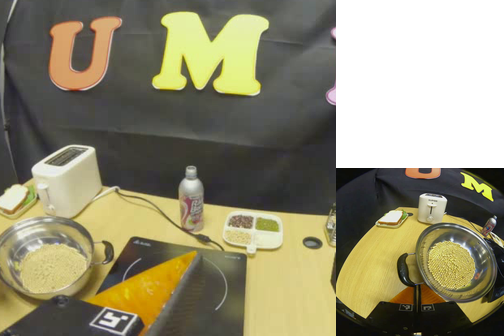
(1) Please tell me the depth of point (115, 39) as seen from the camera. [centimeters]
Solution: 82.2 cm.
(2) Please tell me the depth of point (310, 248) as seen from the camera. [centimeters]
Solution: 55.5 cm.
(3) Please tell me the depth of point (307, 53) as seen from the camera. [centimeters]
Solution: 64.1 cm.
